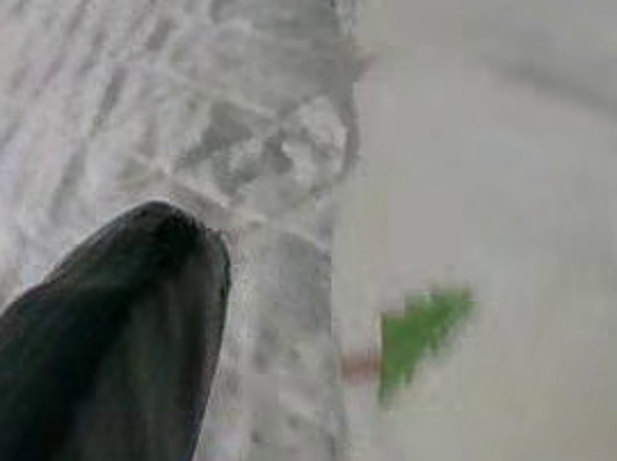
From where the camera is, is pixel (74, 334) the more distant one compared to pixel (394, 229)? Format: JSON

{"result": false}

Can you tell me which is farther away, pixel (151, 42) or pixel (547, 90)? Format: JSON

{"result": "pixel (151, 42)"}

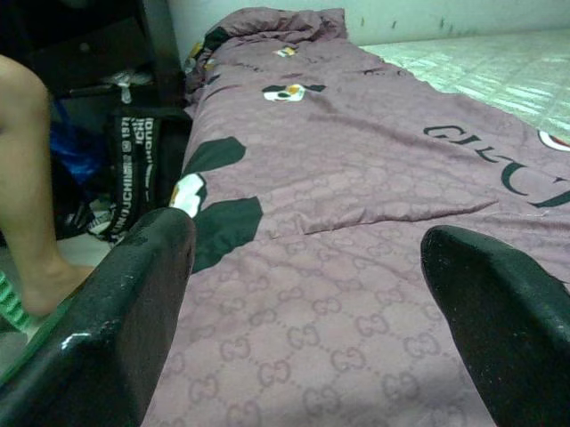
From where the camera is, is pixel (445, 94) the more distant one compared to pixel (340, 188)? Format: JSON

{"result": true}

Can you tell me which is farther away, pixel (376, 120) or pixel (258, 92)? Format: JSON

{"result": "pixel (258, 92)"}

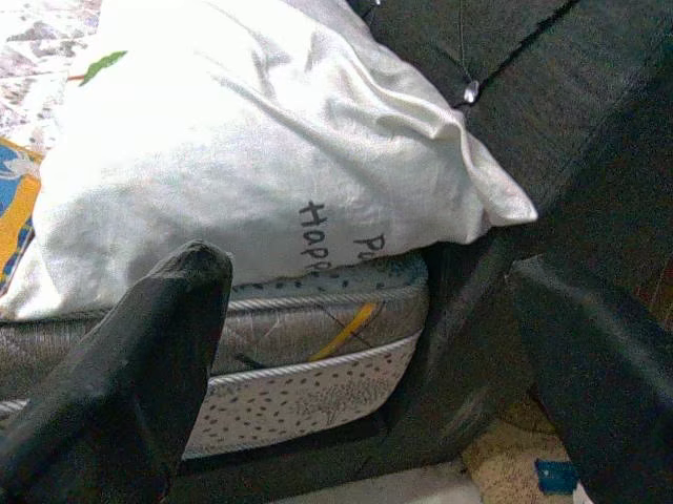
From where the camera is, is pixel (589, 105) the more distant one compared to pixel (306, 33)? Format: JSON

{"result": false}

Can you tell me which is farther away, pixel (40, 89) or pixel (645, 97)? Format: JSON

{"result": "pixel (40, 89)"}

